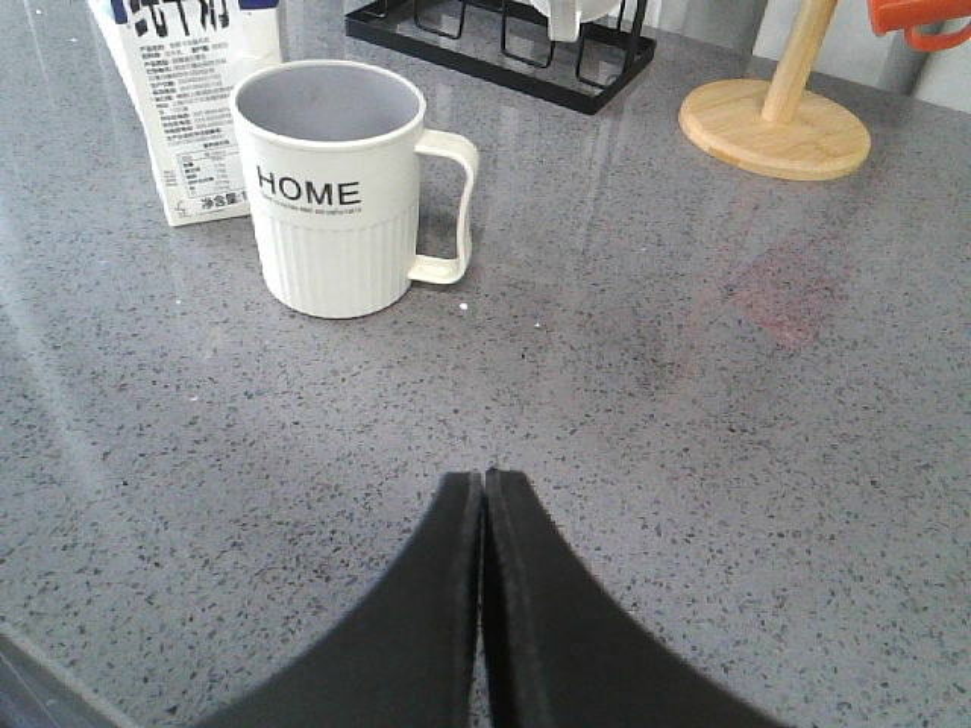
[INFO] the cup near (349, 182) grip opening: 10.2 centimetres.
[INFO] the carton distance from viewpoint: 35.0 centimetres.
[INFO] distance between the cup near (349, 182) and the carton near (179, 52): 11.7 centimetres.
